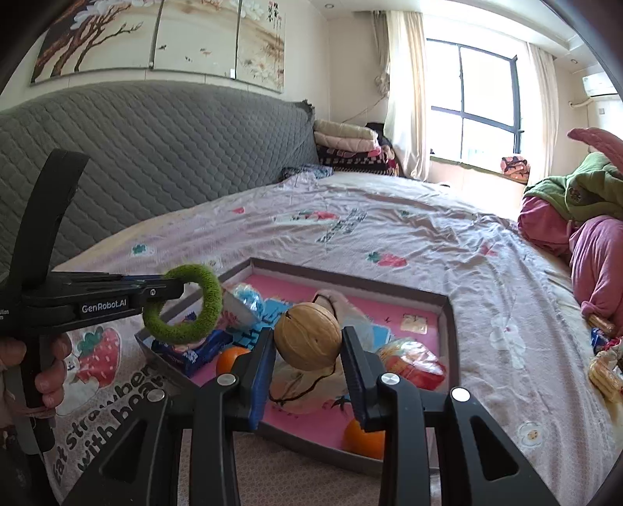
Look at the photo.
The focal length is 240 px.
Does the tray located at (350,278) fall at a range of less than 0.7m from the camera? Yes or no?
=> yes
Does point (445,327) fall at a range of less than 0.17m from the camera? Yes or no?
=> no
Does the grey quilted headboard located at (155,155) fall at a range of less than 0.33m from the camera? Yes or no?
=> no
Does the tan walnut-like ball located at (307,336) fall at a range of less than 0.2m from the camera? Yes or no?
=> yes
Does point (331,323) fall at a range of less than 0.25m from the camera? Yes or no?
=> yes
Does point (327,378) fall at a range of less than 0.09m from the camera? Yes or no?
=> no
